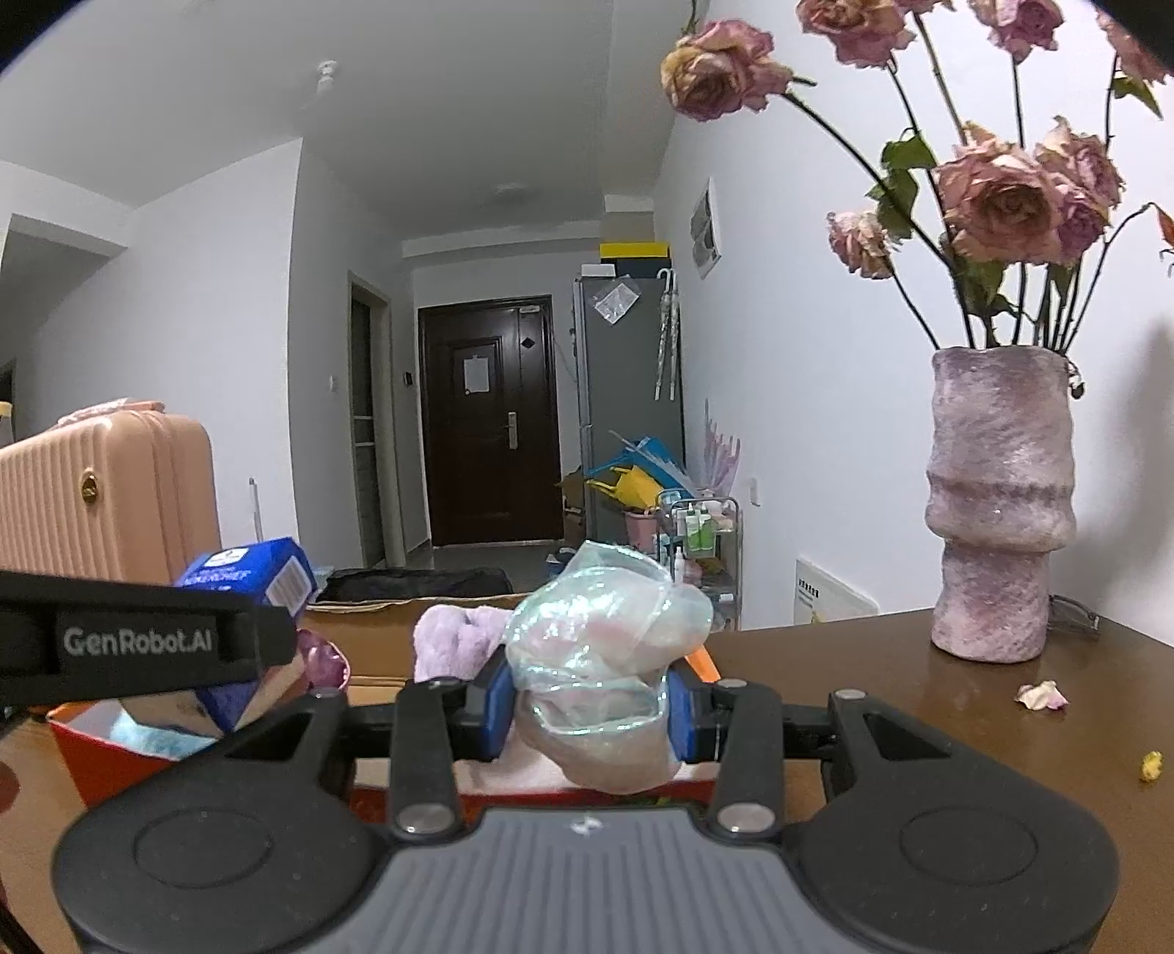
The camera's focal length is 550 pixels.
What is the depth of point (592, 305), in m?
2.794
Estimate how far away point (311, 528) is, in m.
2.676
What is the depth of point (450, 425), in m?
4.660
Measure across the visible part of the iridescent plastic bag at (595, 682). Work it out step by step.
Real span ≈ 6.2 cm
Endpoints: (574, 782), (625, 549)
Apparent span = sqrt((625 - 574)^2 + (782 - 549)^2) = 239 px
